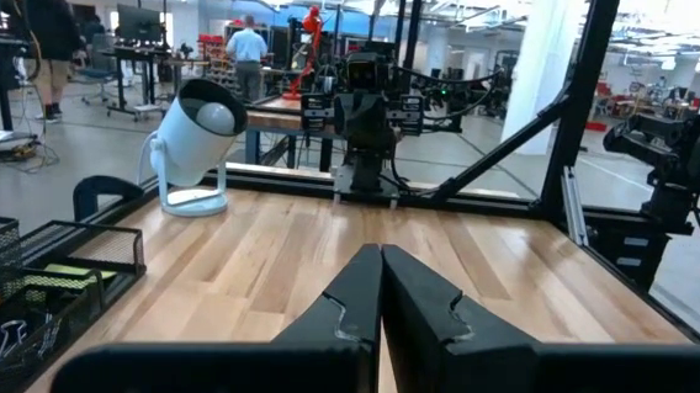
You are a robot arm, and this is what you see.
How far does the camera sit from the spot at pixel (15, 136) (meters)? Answer in JSON.
Answer:
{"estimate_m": 3.477}
the depth at the spot at pixel (661, 10) (meters)? Answer in JSON.
Answer:
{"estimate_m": 4.196}
whats closer to the camera the spot at pixel (494, 332) or the spot at pixel (351, 104)
Answer in JSON.
Answer:
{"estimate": "spot at pixel (494, 332)"}
